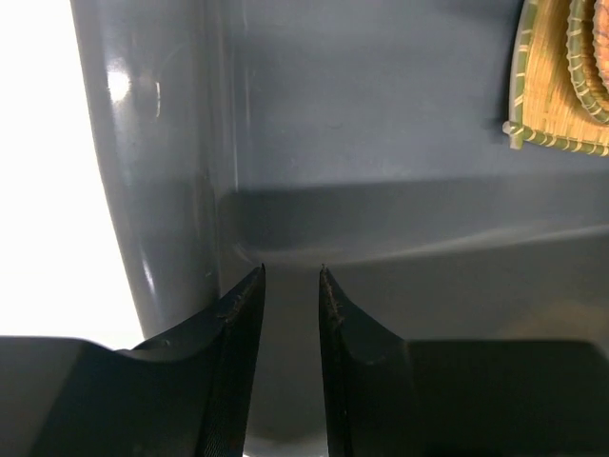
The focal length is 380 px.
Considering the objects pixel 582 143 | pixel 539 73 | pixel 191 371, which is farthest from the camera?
pixel 582 143

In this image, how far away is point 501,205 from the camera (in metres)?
0.320

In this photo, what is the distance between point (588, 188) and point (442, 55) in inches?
8.09

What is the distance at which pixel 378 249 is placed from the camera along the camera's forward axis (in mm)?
298

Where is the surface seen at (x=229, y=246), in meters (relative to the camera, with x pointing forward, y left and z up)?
(0.256, 0.051, -0.010)

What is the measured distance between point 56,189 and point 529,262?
1.273ft

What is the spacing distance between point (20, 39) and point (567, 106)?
0.357 m

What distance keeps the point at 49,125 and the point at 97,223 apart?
6.0 centimetres

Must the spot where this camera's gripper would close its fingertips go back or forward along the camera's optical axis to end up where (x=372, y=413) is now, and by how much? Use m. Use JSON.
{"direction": "back", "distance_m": 0.104}

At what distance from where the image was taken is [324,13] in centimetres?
22.5

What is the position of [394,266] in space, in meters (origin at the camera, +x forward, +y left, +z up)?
(0.307, -0.074, -0.028)

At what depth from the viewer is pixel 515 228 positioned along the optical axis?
334 mm

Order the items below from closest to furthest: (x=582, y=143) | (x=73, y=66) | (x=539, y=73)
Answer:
(x=73, y=66) < (x=539, y=73) < (x=582, y=143)

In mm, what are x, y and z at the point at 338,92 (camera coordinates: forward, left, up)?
(245, -22, 91)

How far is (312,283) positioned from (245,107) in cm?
13.7

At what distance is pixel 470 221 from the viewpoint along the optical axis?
0.316 metres

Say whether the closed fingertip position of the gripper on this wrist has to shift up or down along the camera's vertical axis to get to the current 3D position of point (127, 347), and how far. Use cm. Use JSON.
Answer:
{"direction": "down", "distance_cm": 6.5}

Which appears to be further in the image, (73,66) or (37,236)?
(37,236)

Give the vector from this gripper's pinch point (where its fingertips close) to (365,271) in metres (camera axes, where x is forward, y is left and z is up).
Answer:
(0.151, -0.055, -0.015)

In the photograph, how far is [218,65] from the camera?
0.709 ft

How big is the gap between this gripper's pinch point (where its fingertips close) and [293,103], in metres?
0.133

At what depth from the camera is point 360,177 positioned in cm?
27.1

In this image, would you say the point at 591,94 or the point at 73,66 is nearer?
the point at 73,66

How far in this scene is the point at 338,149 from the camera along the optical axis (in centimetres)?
25.9

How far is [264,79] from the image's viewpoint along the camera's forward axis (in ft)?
0.749

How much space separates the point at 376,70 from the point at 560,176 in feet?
0.674

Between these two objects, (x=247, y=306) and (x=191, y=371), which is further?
(x=247, y=306)
